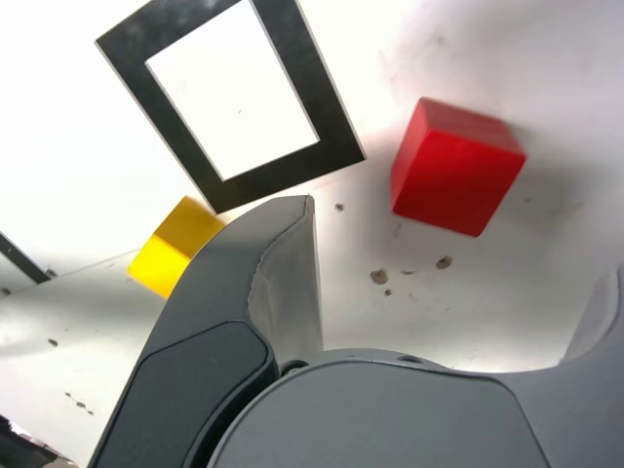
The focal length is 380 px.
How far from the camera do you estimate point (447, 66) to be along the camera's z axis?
0.163m

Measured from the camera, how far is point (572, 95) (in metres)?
0.161

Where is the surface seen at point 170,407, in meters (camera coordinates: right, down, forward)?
(-0.023, 0.028, 0.062)

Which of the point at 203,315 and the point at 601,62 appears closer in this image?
the point at 203,315

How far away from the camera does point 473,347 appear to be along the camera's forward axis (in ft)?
0.865

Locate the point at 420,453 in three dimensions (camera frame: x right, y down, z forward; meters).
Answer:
(0.015, 0.028, 0.049)

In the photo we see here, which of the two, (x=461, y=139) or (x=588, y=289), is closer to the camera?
(x=461, y=139)

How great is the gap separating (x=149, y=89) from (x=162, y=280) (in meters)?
0.102

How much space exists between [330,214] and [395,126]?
0.204ft

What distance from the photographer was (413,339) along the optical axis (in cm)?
26.9

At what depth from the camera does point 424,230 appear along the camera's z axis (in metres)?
0.214

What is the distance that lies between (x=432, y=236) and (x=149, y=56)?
0.174 m

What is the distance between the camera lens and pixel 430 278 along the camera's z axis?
0.234 m

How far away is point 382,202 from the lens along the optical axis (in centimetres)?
20.8

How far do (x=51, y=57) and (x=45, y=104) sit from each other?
29 mm

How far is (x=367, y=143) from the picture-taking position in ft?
0.622

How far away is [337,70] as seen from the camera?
0.172 m

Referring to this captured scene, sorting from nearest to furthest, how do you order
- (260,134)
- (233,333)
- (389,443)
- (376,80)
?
(389,443), (233,333), (376,80), (260,134)

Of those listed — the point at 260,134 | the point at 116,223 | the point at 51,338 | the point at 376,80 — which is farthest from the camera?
the point at 51,338

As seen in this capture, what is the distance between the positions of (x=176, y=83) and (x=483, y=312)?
224 millimetres

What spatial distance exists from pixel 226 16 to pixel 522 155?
5.35 inches

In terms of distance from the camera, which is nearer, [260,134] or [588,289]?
[260,134]

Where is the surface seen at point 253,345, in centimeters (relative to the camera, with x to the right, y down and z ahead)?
(-1.0, 2.0, 7.0)
